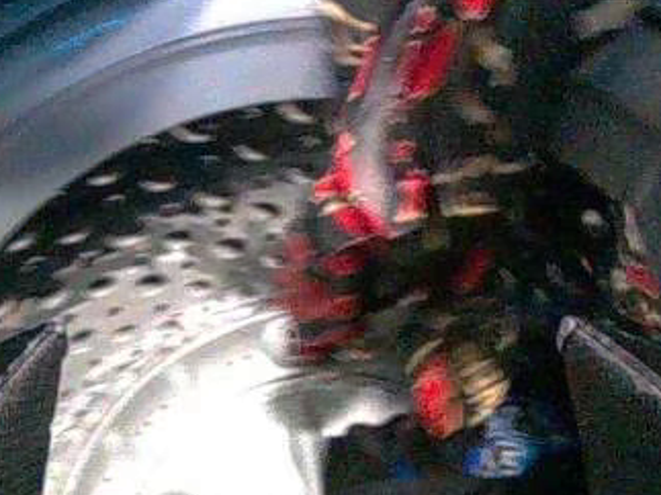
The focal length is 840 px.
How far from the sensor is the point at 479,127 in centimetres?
32.9

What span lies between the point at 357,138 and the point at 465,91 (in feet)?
0.211

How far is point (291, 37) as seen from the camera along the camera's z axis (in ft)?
1.264

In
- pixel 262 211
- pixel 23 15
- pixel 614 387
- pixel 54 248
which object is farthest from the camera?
pixel 262 211

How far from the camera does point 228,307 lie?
614 millimetres

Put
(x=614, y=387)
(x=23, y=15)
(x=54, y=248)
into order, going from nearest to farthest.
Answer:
(x=614, y=387)
(x=23, y=15)
(x=54, y=248)

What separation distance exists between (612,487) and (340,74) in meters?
0.295

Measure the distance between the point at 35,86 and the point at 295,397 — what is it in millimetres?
350

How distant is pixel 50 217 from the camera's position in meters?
0.440

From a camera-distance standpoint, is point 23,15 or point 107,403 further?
point 107,403

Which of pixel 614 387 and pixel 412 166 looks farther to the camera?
pixel 412 166

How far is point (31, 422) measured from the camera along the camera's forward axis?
92mm

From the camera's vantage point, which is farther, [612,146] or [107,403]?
[107,403]

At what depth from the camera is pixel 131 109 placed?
1.278ft

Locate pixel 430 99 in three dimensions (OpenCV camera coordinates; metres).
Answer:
(0.037, -0.057, 0.328)

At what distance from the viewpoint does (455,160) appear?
0.346 m

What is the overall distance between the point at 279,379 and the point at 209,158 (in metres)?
0.212

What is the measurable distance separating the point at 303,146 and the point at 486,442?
203mm

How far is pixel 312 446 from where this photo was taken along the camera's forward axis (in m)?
0.618

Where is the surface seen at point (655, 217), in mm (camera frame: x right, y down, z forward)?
(121, -11, 334)

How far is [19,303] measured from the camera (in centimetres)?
46.5

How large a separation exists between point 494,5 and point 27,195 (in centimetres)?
22.7

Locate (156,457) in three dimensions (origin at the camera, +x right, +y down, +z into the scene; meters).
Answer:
(-0.131, 0.158, 0.611)
